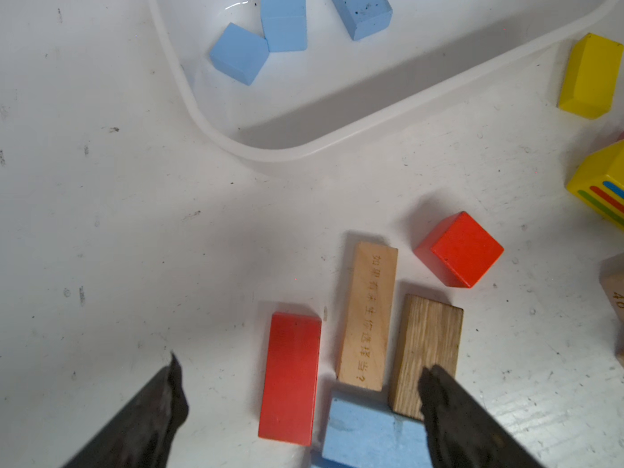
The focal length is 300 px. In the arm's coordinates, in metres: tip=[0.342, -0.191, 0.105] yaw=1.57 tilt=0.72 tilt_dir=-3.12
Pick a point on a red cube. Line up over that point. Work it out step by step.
Red cube: pixel (459, 248)
Where the gripper would land: (302, 340)
Offset right in the picture ≈ 0.086 m
Offset up in the picture ≈ 0.045 m
Picture right, in the arm's axes = (cos(yaw), sin(yaw)) = (cos(1.57), sin(1.57)) = (0.001, 1.000)
Picture up, in the arm's axes = (-sin(yaw), cos(yaw)) = (-1.000, 0.001)
Move = offset right * picture right + offset up * picture up = 0.086 * (0.001, 1.000) + 0.045 * (-1.000, 0.001) = (-0.045, 0.086) m
Goal = tip + move = (0.342, -0.191) + (-0.045, 0.086) = (0.297, -0.105) m
Length of the move = sqrt((-0.045)^2 + 0.086^2) = 0.097 m
Lined up to begin with (within 0.02 m)? 0.097 >= 0.02, so no
